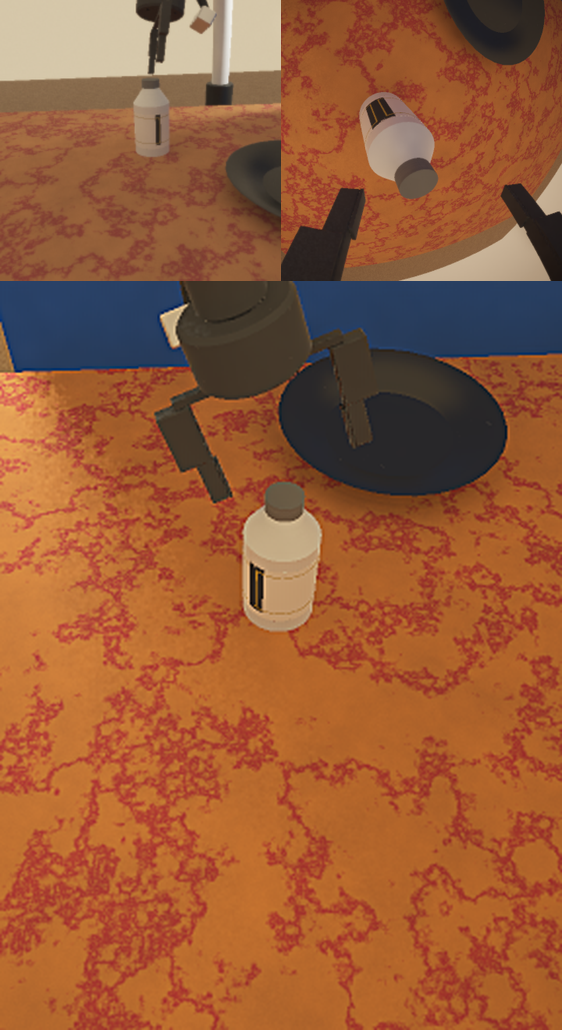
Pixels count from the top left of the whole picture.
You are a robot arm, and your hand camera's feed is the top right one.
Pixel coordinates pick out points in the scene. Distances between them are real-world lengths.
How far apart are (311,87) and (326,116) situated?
1.70 inches

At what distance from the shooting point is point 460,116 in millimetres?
273

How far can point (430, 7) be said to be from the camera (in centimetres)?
16.5

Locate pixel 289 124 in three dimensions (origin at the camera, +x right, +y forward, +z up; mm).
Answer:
(-166, 169, 21)

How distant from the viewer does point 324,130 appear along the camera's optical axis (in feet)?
0.638

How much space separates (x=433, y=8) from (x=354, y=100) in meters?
0.156

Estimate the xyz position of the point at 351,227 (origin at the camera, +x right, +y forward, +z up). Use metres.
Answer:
(-0.032, 0.068, -0.041)

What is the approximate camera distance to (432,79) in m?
0.220

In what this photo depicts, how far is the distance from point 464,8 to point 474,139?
0.228 m

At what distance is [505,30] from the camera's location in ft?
0.702

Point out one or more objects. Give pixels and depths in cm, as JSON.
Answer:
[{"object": "bottle", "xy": [398, 144], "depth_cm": 12.5}]

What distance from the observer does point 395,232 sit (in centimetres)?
39.6

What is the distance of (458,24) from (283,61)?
208 mm

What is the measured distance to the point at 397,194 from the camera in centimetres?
31.4

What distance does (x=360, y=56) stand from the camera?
168 millimetres
